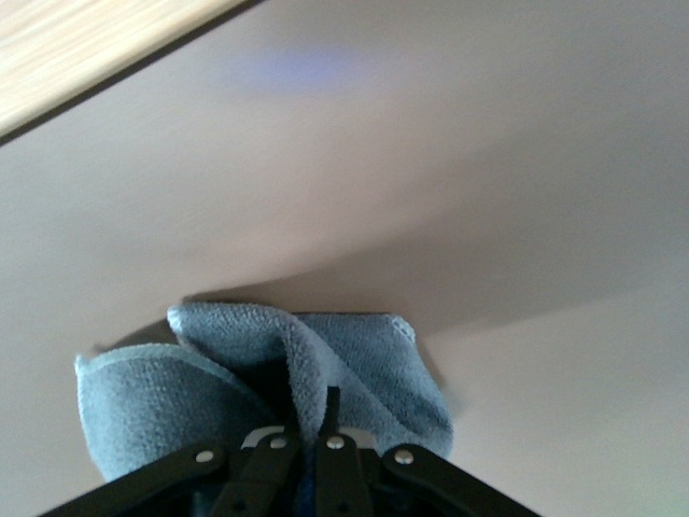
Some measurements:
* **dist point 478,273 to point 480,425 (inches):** 3.7
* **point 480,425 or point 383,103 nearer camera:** point 383,103
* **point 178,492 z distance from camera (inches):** 3.9
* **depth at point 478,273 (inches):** 6.5
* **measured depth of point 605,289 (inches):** 6.7
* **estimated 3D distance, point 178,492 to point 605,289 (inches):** 6.7
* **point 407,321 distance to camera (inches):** 6.9
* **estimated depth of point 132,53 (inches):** 4.5
